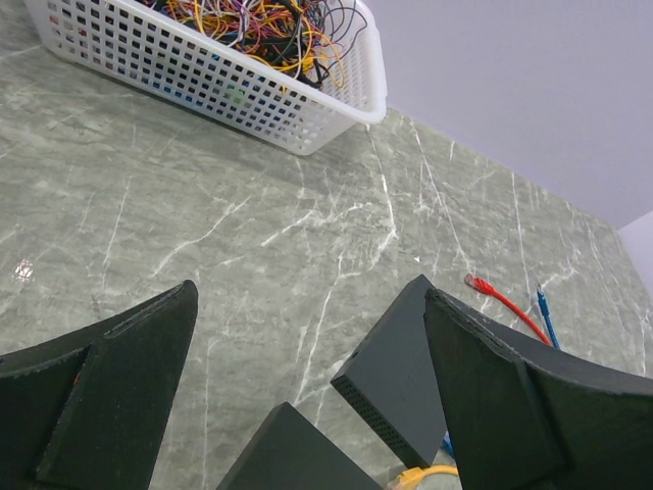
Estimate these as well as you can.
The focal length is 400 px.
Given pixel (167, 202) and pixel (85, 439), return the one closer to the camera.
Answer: pixel (85, 439)
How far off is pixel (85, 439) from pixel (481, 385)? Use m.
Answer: 0.088 m
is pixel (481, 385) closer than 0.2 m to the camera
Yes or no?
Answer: yes
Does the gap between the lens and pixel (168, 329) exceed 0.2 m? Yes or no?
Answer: no
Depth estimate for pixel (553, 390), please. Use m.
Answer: 0.065 m
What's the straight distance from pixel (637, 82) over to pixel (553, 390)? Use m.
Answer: 0.732 m
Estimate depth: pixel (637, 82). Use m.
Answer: 0.592 m
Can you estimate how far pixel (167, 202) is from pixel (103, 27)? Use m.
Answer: 0.149 m
